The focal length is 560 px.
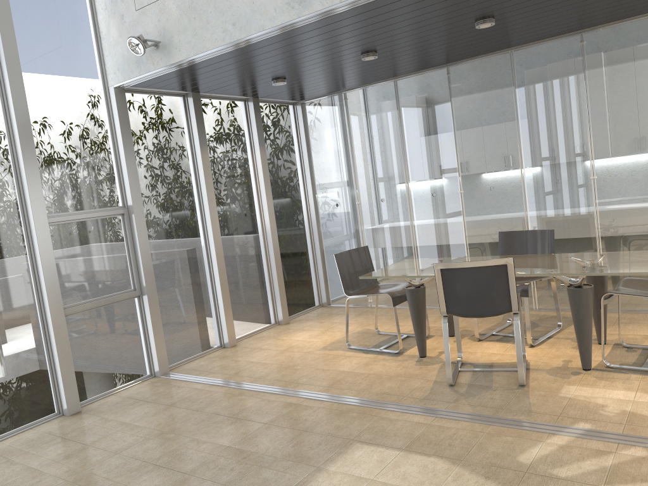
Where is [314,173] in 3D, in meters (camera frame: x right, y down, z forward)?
(-0.12, -0.91, 7.30)

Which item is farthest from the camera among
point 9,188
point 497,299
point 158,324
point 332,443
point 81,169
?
point 158,324

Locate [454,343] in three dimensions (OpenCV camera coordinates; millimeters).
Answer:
(1196, 918, 5135)

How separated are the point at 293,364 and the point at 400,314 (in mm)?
1818

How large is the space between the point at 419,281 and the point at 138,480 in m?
2.63

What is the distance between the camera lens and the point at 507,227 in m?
5.95

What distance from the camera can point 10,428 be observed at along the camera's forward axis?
4.27 metres

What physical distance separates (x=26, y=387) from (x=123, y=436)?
1026 mm

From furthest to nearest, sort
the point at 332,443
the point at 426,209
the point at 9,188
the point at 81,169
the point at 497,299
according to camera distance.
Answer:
the point at 426,209 > the point at 81,169 > the point at 9,188 > the point at 497,299 > the point at 332,443

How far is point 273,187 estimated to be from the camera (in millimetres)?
6865

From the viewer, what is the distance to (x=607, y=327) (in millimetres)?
5019

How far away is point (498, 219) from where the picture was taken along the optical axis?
235 inches

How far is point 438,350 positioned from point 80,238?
327 cm

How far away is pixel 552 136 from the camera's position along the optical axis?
5545 mm

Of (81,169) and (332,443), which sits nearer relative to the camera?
(332,443)

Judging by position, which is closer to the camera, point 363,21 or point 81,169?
point 363,21

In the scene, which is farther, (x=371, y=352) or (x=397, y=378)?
(x=371, y=352)

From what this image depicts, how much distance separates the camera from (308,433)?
3.62 meters

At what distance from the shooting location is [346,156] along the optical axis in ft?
22.7

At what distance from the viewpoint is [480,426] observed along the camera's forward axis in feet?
11.2

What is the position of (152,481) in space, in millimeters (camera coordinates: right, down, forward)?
(-993, 1381, 3243)

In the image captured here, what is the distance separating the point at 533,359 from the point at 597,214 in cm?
179

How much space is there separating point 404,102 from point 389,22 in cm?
233
